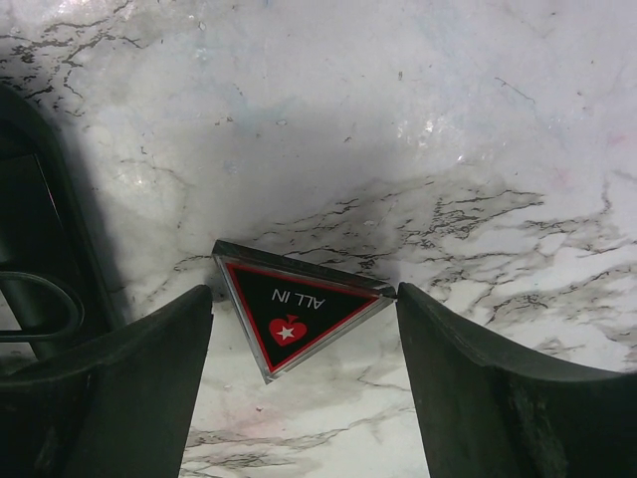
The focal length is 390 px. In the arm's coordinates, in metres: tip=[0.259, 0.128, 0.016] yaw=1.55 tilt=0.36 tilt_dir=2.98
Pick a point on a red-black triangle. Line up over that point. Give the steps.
Red-black triangle: at (293, 311)
Going straight down, the gripper lands at: (306, 292)
Gap right in the picture: about -0.006 m
Gap up in the picture: about -0.005 m
Picture right, in the arm's axes = (cos(yaw), sin(yaw)) = (cos(1.55), sin(1.55)) = (0.021, 1.000)
Picture up, in the arm's axes = (-sin(yaw), cos(yaw)) = (-1.000, 0.021)
Move = gap right * picture right + gap up * picture up = -0.006 * (0.021, 1.000) + (-0.005) * (-1.000, 0.021) = (0.005, -0.006) m
New position = tip + move = (0.259, 0.128) + (0.005, -0.006) = (0.264, 0.122) m
Distance to move = sqrt(0.005^2 + (-0.006)^2) = 0.008 m
Lined up to begin with (within 0.02 m)? 0.008 < 0.02, so yes
